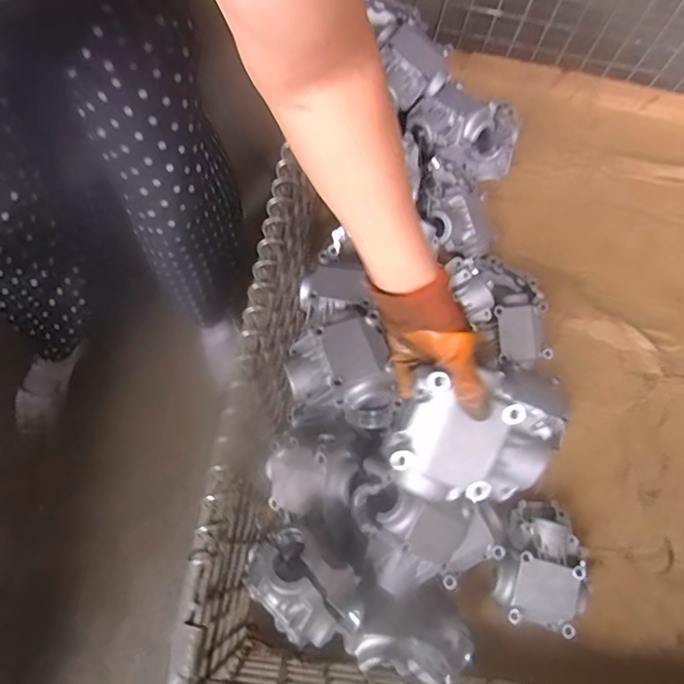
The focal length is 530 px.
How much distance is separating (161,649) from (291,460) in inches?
19.40

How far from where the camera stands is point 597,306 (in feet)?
3.254

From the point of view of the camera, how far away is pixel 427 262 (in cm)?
44.6

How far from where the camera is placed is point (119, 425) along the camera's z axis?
1023 millimetres

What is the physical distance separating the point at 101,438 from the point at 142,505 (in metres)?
0.151

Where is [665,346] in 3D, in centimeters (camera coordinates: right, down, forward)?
(59.6, 0.8, 97.5)

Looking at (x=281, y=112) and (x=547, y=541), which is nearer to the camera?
(x=281, y=112)

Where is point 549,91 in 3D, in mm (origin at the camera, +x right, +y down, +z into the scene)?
(445, -537, 1132)

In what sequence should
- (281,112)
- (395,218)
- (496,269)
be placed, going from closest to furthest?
(281,112)
(395,218)
(496,269)

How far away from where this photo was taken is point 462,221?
3.034ft

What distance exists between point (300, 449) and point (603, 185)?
87.9 centimetres

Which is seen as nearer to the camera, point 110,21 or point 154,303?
point 110,21

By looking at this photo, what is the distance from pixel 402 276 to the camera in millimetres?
444

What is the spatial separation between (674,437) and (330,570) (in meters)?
0.697

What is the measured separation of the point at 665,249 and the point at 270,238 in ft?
2.914

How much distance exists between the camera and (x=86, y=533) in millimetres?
962

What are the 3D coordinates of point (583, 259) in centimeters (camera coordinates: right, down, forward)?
(47.6, -16.3, 104.3)

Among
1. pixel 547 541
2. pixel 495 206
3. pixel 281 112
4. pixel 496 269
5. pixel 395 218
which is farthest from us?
pixel 495 206

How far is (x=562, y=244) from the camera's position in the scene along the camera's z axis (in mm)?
1058

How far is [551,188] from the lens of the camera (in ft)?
3.613

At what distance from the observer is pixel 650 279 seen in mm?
1033

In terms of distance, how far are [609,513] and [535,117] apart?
81.1 cm
